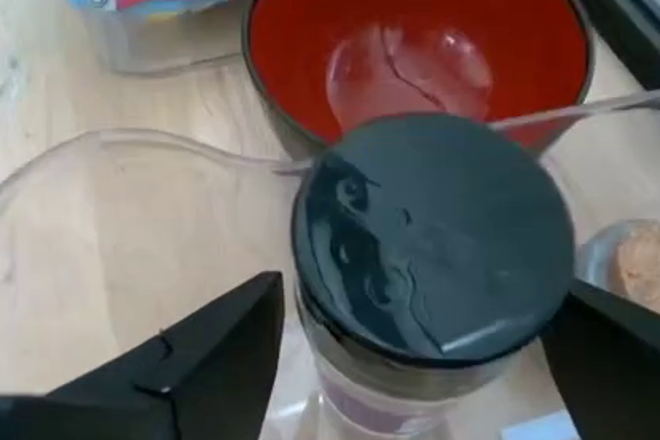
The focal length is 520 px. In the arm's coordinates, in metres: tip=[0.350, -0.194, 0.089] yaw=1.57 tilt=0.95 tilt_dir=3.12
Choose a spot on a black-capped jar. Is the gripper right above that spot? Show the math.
Black-capped jar: at (428, 271)
Where the gripper would land: (407, 288)
Gap right in the image ≈ -0.001 m
Gap up in the image ≈ -0.012 m (as if seen from straight overhead; perspective puts the point's pixel above the landing spot)
Image right, in the arm's axes = (cos(yaw), sin(yaw)) = (cos(1.57), sin(1.57)) = (0.001, 1.000)
Image up, in the arm's axes = (-sin(yaw), cos(yaw)) = (-1.000, 0.001)
Move = gap right × image right + gap up × image up = -0.001 × (0.001, 1.000) + (-0.012) × (-1.000, 0.001) = (0.012, -0.001) m
New position = tip + move = (0.350, -0.194) + (0.012, -0.001) = (0.362, -0.195) m
Length of the move = √(0.012² + (-0.001)²) = 0.012 m
Lined up (within 0.02 m)? 0.012 < 0.02, so yes
